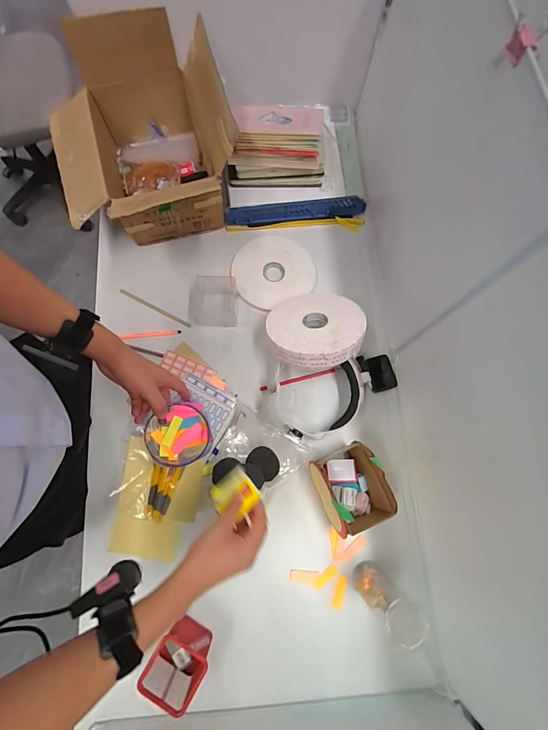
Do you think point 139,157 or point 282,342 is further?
point 139,157

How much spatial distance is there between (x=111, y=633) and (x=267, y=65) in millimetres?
1429

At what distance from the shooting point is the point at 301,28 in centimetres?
91.6

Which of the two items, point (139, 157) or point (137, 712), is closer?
point (137, 712)

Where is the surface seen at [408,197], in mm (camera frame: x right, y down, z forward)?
(291, -363, 741)

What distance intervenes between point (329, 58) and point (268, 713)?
155.1 centimetres

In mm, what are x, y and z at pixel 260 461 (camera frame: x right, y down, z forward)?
(-24, 169, 601)

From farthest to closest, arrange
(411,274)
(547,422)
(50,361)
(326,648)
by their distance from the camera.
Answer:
(411,274) > (326,648) > (547,422) > (50,361)

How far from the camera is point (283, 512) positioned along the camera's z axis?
2.087 ft

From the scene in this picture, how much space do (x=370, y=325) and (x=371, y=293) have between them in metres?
0.08

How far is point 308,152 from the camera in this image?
65.0 centimetres

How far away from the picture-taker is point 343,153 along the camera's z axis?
0.79m

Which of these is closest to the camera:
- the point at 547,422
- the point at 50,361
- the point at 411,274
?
the point at 50,361

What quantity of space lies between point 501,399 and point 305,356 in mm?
319

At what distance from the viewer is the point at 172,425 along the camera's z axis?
0.56 metres

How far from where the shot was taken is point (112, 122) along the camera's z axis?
2.472ft

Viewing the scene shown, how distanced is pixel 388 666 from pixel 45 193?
1.91 m

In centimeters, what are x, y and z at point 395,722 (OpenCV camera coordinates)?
(17.8, 52.4, 50.1)

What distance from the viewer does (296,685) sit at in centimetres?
56.8

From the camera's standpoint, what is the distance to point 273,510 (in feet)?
2.08

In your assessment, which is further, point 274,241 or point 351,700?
point 274,241

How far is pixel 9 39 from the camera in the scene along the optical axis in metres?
1.23

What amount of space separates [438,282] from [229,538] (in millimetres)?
646
